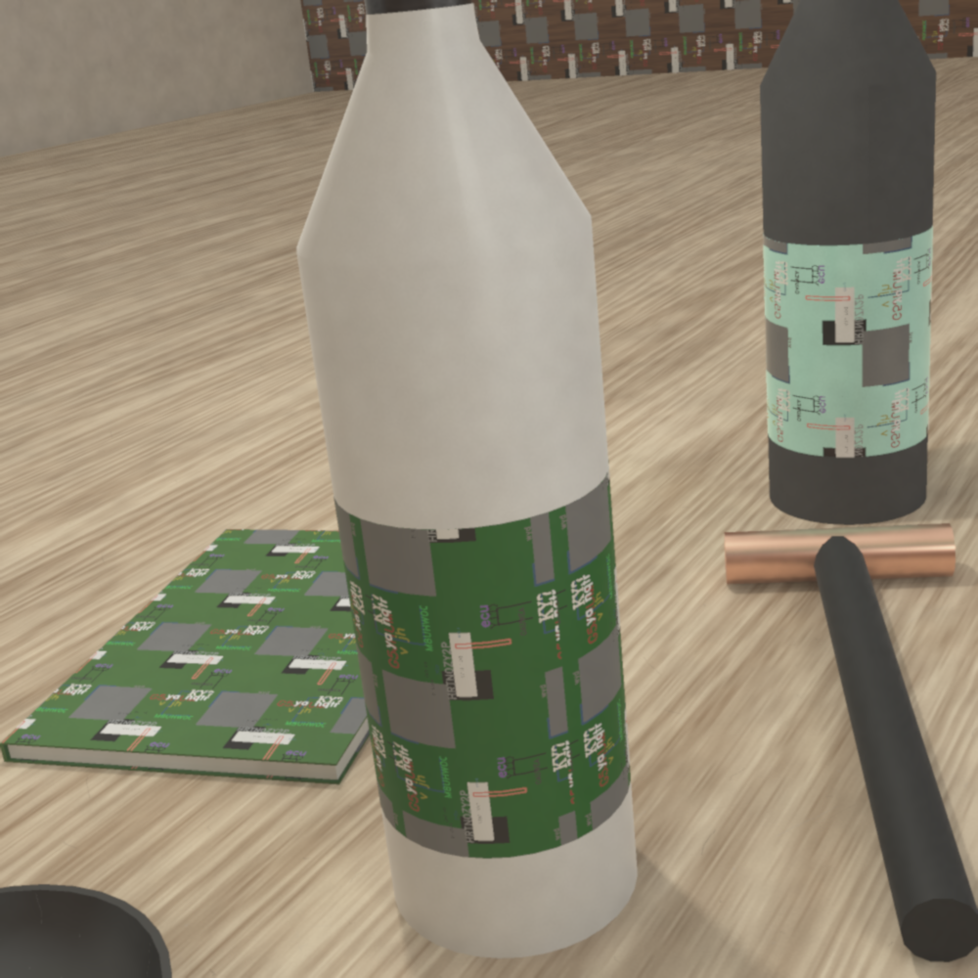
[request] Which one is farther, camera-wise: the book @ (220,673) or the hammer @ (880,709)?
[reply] The book
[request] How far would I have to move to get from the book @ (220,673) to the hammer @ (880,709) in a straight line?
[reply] 0.298m
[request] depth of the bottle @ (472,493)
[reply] 0.380m
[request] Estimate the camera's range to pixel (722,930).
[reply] 0.443m
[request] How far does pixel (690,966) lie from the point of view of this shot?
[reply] 0.429m
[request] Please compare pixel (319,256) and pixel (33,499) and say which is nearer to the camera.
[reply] Pixel (319,256)
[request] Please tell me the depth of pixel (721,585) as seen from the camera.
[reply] 0.680m
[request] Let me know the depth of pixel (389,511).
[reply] 0.389m
